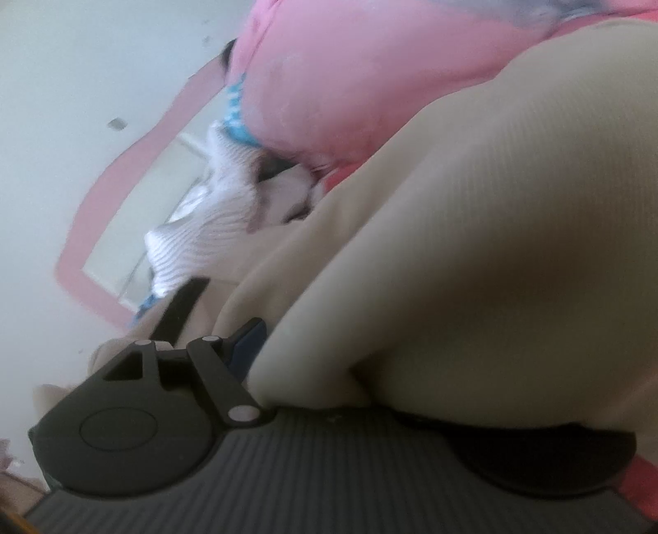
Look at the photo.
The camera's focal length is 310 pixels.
[INFO] point 484,15 vs point 202,133 farther: Point 202,133.
[INFO] point 333,34 camera range: 0.227 metres.
[INFO] d(point 484,15, point 333,34): 0.136 metres.
[INFO] nearest to cam (point 117,187|point 159,24): Point 117,187.
[INFO] point 143,279 distance from lens: 0.957 metres.
[INFO] point 173,105 depth estimate: 1.082 metres.
